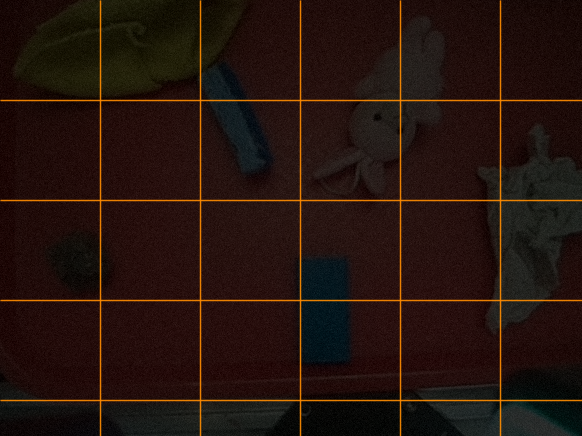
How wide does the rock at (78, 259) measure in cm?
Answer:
About 3.3 cm, judging by the image.
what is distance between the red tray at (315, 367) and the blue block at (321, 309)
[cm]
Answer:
~3.4 cm
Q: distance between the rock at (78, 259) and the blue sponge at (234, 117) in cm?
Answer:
Close to 12.1 cm.
